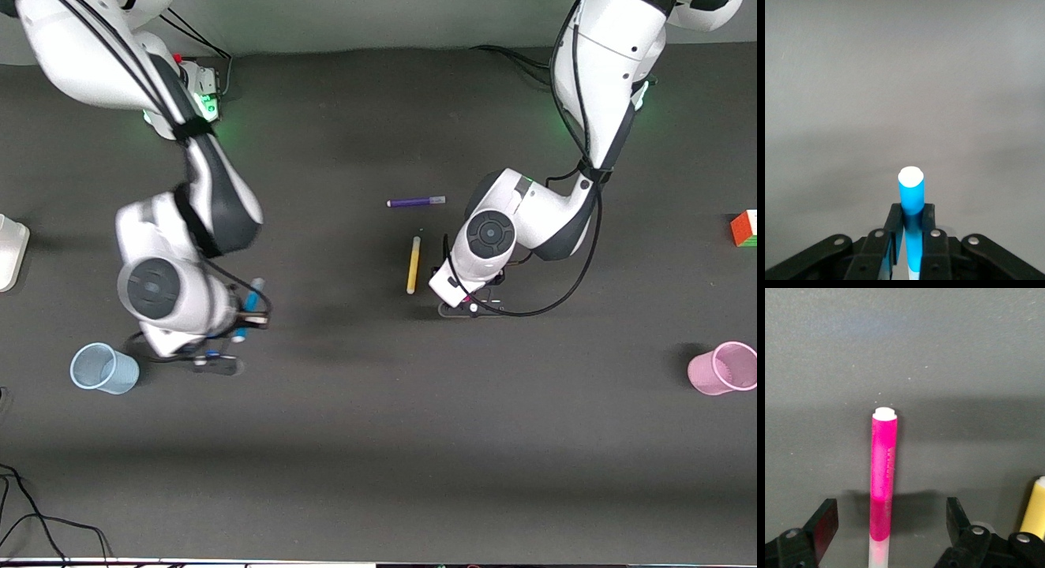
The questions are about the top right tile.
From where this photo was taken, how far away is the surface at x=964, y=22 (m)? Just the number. 0.266
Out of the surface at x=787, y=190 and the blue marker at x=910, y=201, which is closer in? blue marker at x=910, y=201
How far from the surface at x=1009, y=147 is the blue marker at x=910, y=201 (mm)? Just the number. 227
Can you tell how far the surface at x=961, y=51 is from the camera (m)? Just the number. 0.275
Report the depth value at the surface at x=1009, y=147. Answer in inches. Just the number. 12.1
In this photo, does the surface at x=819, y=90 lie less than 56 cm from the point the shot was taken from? yes
